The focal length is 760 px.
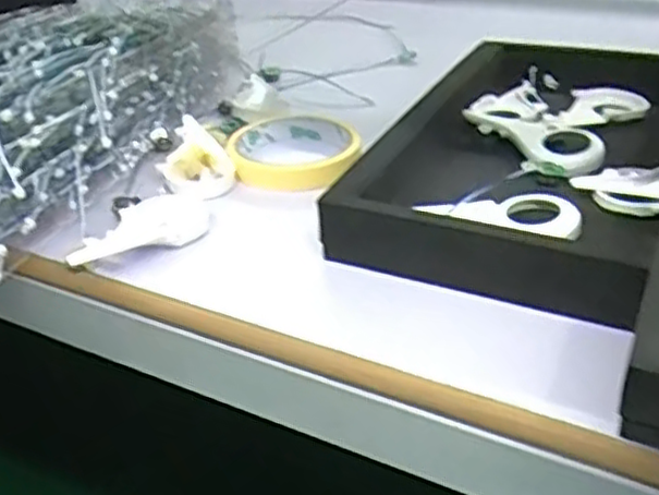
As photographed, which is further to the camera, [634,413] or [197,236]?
[197,236]

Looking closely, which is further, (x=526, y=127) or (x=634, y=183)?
(x=526, y=127)

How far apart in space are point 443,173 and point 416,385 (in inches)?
7.20

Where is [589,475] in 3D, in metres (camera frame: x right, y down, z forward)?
(0.104, 0.091, 0.305)

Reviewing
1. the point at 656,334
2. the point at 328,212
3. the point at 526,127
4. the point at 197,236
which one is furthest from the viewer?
the point at 526,127

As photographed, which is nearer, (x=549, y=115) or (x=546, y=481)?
(x=546, y=481)

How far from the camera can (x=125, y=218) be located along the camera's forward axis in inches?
17.15

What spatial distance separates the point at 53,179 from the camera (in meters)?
0.438

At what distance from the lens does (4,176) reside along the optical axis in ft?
1.313

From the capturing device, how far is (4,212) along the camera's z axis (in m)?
0.400

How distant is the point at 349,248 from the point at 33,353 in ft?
2.158

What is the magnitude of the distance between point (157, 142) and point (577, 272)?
1.008 ft

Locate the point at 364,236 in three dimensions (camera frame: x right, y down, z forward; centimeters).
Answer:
(1.8, -0.6, 39.8)

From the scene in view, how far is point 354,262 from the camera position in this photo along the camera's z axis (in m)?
0.405

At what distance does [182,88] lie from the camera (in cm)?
57.5

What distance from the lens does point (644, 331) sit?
0.795 feet

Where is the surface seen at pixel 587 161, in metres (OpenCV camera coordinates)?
(0.152, -0.050, 0.450)

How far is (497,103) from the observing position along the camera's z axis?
0.549 metres

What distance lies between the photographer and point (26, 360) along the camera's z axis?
93.2cm

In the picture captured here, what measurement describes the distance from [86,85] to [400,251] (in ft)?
0.746

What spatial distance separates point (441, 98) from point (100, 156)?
0.229 meters

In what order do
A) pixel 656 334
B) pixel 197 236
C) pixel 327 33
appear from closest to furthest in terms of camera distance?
pixel 656 334 < pixel 197 236 < pixel 327 33

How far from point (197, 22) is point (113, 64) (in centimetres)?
16.8
